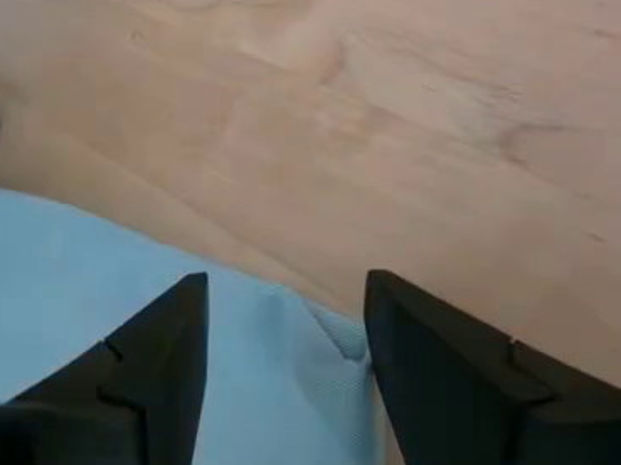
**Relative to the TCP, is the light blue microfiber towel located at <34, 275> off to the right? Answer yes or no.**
no

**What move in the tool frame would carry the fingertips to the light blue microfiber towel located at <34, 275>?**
7.9 cm to the left, then 3.5 cm down, then 7.0 cm forward

